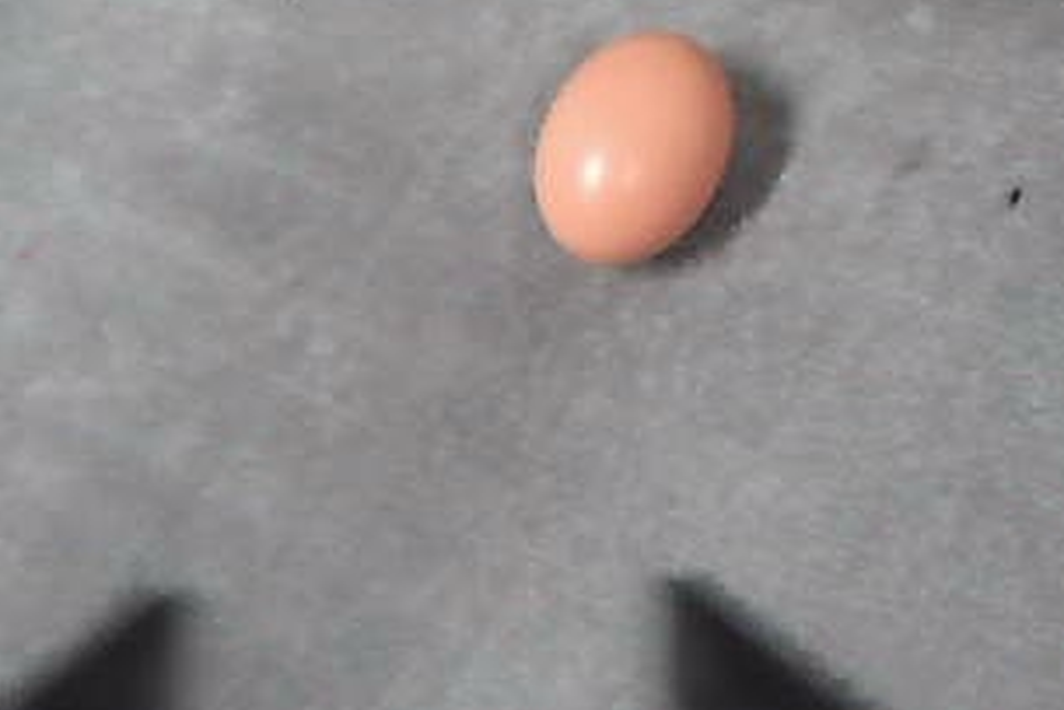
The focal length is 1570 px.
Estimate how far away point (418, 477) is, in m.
0.37
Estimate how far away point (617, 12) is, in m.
0.41
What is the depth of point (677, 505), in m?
0.34
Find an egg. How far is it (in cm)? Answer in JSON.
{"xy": [642, 127], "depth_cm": 35.2}
